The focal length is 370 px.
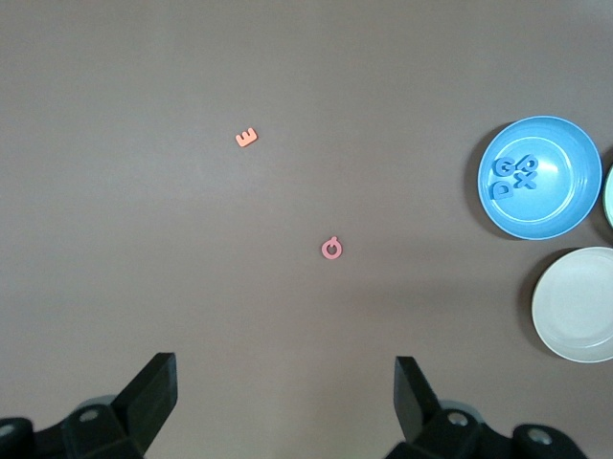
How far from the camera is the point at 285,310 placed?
2.115ft

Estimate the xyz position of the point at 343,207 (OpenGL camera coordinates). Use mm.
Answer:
(57, 43, -627)

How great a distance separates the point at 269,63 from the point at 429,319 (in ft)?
1.675

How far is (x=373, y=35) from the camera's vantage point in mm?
600

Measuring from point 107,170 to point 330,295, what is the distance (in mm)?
437

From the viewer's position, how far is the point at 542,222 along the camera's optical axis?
0.614 metres

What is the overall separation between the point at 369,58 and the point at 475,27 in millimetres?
178

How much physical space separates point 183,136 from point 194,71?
0.108 metres

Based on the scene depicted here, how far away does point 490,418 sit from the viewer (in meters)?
0.657

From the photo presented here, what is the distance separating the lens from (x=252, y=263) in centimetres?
63.8

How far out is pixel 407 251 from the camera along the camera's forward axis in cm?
63.2

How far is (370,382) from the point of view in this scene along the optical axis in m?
0.654

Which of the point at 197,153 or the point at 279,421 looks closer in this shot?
the point at 197,153

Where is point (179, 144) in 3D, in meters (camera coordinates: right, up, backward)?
(-0.218, 0.149, -0.621)

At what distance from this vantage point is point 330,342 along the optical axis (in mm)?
649
